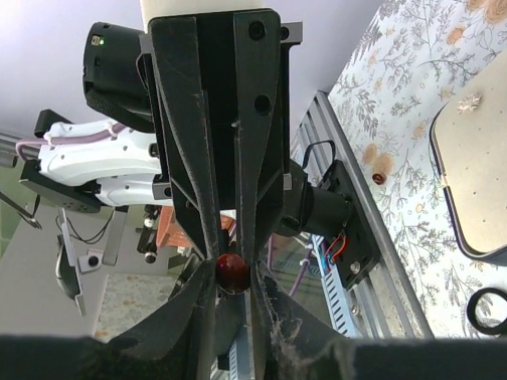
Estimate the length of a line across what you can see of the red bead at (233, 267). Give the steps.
True size ≈ 1.4 cm
Edges: (233, 253), (233, 292)
Size in pixels = 292 − 253 = 39 px
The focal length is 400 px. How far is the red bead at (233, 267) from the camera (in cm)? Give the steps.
Distance from the camera = focal length × true size ÷ size in pixels = 400 × 1.4 ÷ 39 = 14.4 cm
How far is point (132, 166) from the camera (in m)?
0.411
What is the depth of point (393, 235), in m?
0.442
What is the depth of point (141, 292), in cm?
240.8
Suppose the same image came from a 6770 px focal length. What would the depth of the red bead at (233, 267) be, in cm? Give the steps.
Distance from the camera = focal length × true size ÷ size in pixels = 6770 × 1.4 ÷ 39 = 243.0 cm
